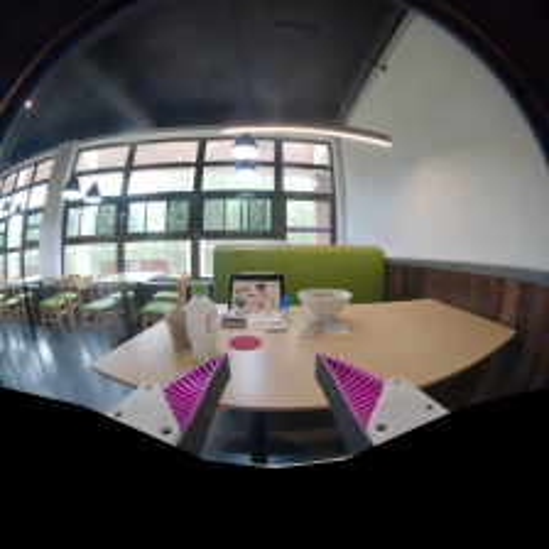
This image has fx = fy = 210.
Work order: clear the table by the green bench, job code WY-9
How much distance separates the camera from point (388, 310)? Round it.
The distance from the camera to point (388, 310) is 0.8 m.
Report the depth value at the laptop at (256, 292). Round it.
The laptop at (256, 292) has a depth from the camera of 0.9 m.
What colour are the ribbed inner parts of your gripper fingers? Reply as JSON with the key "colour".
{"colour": "magenta"}
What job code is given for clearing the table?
WY-9
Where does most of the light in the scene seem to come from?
Large windows at the back
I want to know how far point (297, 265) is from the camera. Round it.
Point (297, 265) lies at roughly 1.5 m from the camera.
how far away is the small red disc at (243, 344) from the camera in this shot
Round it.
The small red disc at (243, 344) lies at roughly 0.5 m from the camera.
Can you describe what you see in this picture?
My two gripper fingers reach toward a light wooden table holding a white bowl, a cup, a sticker-covered laptop and a red disc, in a restaurant-like room with green seating and large windows.
